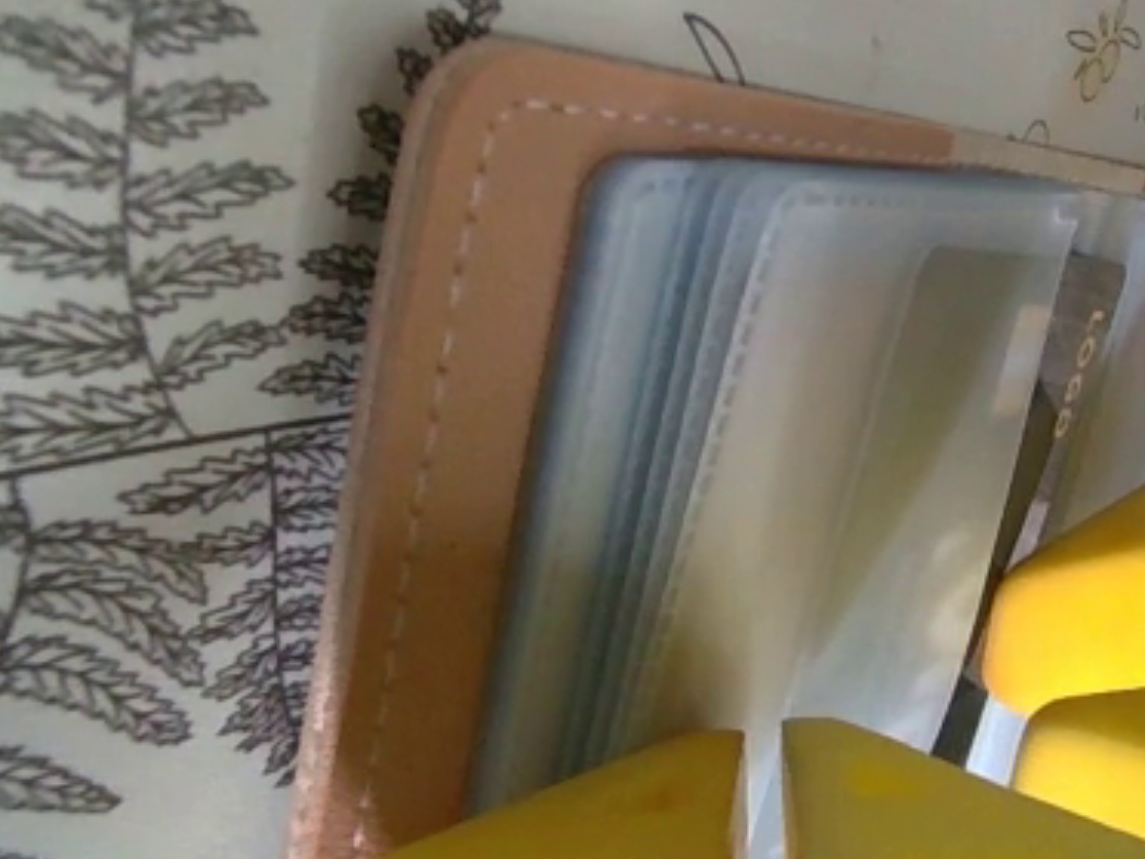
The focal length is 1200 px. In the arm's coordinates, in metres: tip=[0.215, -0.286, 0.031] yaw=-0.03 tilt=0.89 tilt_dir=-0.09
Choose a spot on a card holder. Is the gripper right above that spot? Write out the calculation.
Card holder: pixel (441, 432)
Where the gripper would land: (700, 741)
Offset right in the picture ≈ -0.016 m
Offset up in the picture ≈ 0.037 m
Picture right, in the arm's axes = (cos(yaw), sin(yaw)) = (cos(-0.03), sin(-0.03)) = (1.000, -0.030)
Picture up, in the arm's axes = (-sin(yaw), cos(yaw)) = (0.030, 1.000)
Move = offset right · picture right + offset up · picture up = -0.016 · (1.000, -0.030) + 0.037 · (0.030, 1.000) = (-0.015, 0.037) m
New position = tip + move = (0.215, -0.286) + (-0.015, 0.037) = (0.200, -0.249) m
Length of the move = √((-0.015)² + 0.037²) = 0.040 m
Lined up (within 0.02 m)? 0.040 ≥ 0.02, so no
